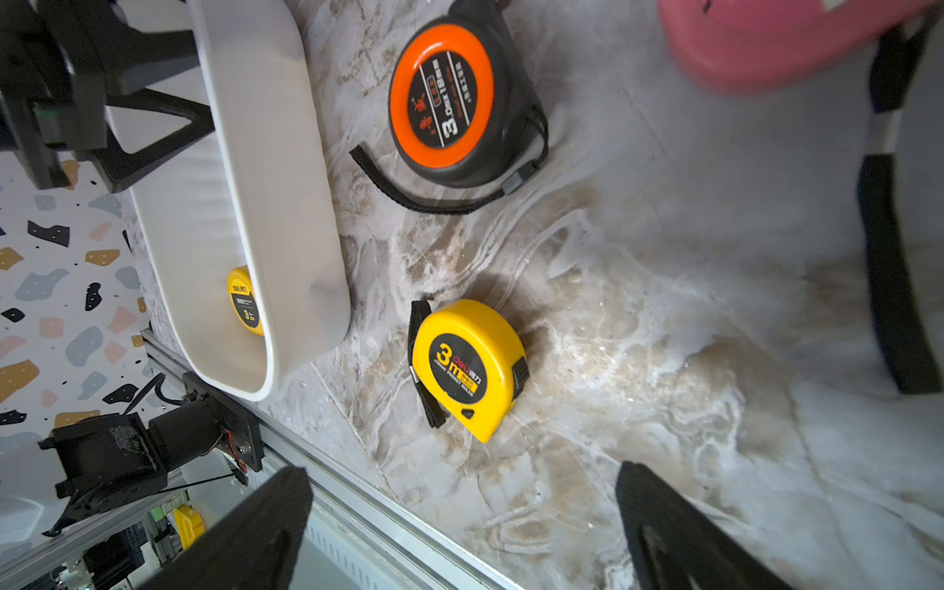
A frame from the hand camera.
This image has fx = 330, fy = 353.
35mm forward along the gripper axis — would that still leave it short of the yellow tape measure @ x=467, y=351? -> yes
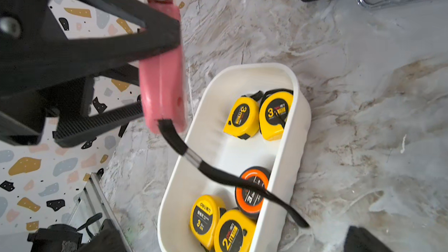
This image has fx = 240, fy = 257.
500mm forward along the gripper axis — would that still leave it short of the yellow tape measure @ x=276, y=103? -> no
